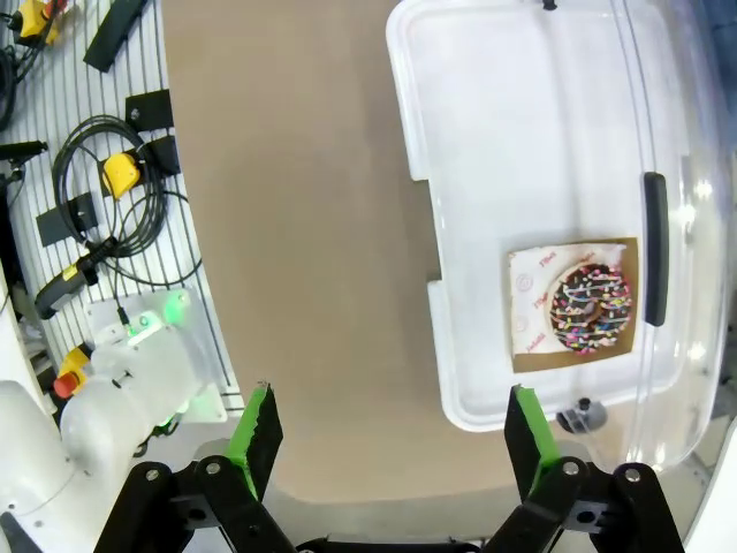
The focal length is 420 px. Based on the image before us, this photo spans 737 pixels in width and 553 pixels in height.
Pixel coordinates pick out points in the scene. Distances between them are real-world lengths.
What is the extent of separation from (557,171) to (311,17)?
28.9 cm

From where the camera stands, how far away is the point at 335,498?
0.52 meters

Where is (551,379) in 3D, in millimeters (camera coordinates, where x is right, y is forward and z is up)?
(200, 421, -103)

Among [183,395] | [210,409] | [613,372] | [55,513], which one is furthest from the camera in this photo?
[210,409]

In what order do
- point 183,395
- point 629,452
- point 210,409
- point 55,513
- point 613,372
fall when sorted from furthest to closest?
point 210,409 → point 183,395 → point 629,452 → point 613,372 → point 55,513

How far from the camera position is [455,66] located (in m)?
0.35

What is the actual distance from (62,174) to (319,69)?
49.1cm

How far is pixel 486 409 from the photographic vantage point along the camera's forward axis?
1.447ft

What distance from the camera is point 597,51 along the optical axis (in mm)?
329

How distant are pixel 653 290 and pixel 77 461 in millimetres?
552

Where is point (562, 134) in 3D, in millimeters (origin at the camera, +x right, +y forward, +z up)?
(189, 359, 148)

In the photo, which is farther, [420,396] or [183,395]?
[183,395]

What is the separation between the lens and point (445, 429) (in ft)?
1.54

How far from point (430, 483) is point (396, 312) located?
0.24m

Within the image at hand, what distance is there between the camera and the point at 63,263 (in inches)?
23.86

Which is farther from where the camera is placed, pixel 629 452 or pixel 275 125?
pixel 629 452

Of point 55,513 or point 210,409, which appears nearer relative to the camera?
point 55,513

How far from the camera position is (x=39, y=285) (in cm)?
62.4

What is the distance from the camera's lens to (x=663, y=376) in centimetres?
40.4

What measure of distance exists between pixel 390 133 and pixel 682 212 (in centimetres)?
32.7

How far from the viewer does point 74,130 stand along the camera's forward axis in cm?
51.4

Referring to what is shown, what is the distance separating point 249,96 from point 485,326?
34.1cm

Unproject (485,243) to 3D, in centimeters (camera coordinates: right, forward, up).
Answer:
(11.5, 39.8, 4.2)
